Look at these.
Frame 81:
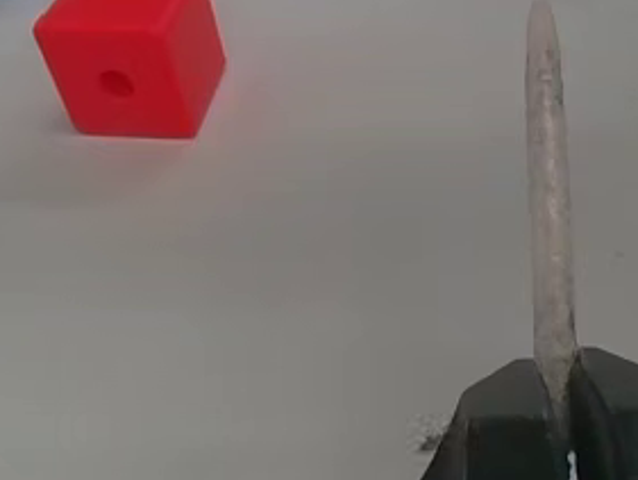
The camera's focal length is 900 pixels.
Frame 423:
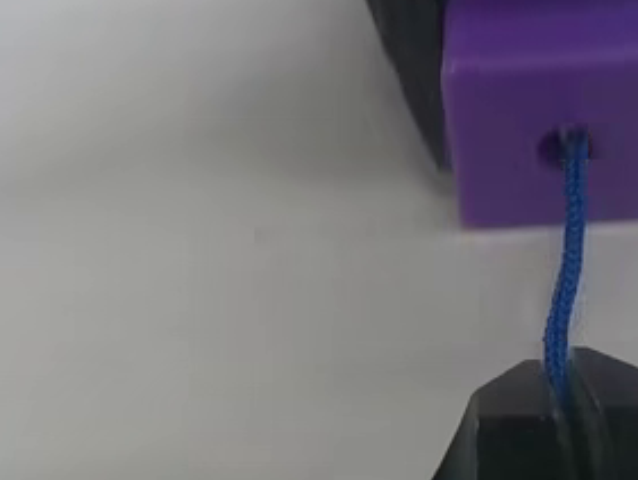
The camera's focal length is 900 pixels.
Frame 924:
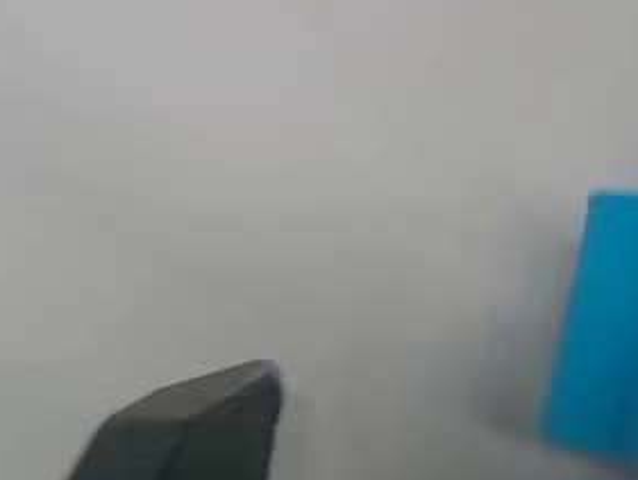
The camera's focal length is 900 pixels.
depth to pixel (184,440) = 7.5 centimetres
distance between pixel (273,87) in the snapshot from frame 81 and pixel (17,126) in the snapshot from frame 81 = 6.2 centimetres
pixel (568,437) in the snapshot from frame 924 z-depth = 8.8 centimetres
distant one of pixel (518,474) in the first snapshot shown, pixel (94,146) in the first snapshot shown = pixel (94,146) in the first snapshot shown
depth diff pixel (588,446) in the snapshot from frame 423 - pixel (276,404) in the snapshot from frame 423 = -4.4 centimetres
